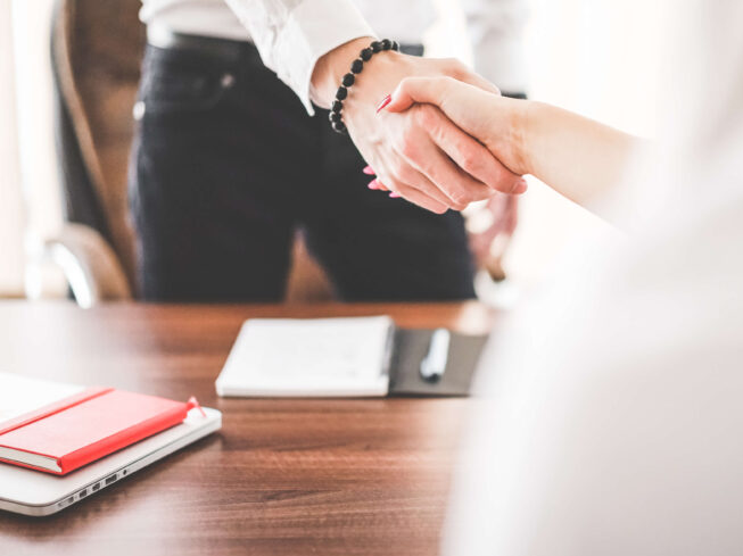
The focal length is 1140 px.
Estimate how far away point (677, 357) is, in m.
0.531
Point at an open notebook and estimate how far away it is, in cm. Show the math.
Pixel: (310, 359)
Edge pixels: (223, 368), (389, 350)
Span in the image = sqrt((389 - 223)^2 + (368 - 350)^2) = 167 px
Real span: about 14.3 cm
Depth = focal length * real span / span in the image = 1140 * 14.3 / 167 = 97.6 cm
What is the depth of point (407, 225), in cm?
124.1
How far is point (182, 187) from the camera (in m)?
1.145
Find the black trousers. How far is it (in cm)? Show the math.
Pixel: (266, 192)
Edge pixels: (140, 127), (471, 295)
Span in the image = sqrt((471 - 140)^2 + (295 - 127)^2) = 371 px
Real span: about 38.0 cm
Depth = focal length * real span / span in the image = 1140 * 38.0 / 371 = 116.8 cm
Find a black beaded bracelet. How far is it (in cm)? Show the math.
Pixel: (352, 80)
Edge pixels: (330, 122), (380, 40)
Span in the image = sqrt((380 - 330)^2 + (122 - 40)^2) = 96 px
Real span: about 8.1 cm
Depth = focal length * real span / span in the image = 1140 * 8.1 / 96 = 96.2 cm
